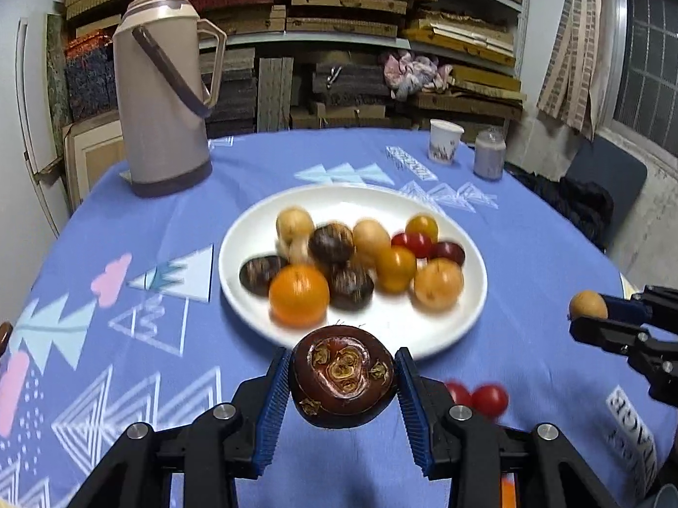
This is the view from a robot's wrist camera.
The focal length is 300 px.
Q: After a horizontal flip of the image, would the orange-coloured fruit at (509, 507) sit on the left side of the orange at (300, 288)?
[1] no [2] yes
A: [2]
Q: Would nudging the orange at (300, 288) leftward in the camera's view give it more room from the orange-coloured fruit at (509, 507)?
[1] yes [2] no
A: [1]
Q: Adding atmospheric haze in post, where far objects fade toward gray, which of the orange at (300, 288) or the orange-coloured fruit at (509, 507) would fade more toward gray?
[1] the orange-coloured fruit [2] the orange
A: [2]
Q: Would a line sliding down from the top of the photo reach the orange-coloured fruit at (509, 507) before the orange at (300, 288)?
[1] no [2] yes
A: [1]
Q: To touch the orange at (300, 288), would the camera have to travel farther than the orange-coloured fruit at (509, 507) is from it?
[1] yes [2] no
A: [1]
